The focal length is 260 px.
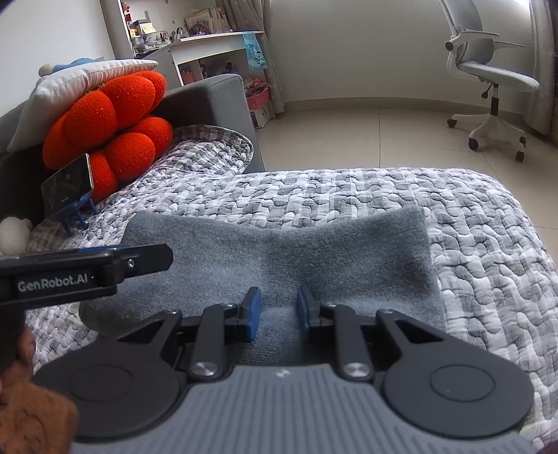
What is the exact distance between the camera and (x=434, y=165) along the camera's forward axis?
102.7 cm

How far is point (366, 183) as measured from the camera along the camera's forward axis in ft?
0.95

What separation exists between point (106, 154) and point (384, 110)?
72.62 inches

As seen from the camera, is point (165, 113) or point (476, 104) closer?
point (165, 113)

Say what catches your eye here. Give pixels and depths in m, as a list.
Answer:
- quilted bed (488, 244): 0.177 m

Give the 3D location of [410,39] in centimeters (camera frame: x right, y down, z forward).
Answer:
(93.1, -137.2, 129.1)

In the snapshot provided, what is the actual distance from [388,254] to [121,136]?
0.59 metres

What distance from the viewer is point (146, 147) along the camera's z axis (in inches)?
19.20

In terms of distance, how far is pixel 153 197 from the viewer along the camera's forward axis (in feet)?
1.19

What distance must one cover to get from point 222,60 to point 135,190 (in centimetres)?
158.5

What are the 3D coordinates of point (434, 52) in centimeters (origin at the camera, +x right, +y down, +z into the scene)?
(111.0, -128.8, 128.1)

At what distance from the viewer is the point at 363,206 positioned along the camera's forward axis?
9.95 inches

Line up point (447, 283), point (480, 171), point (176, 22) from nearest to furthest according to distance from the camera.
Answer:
1. point (447, 283)
2. point (480, 171)
3. point (176, 22)

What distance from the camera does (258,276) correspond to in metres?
0.16

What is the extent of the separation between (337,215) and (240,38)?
1.61m

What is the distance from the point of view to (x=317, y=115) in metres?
1.81

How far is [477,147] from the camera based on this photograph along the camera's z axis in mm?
1035

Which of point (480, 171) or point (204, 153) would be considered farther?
point (480, 171)
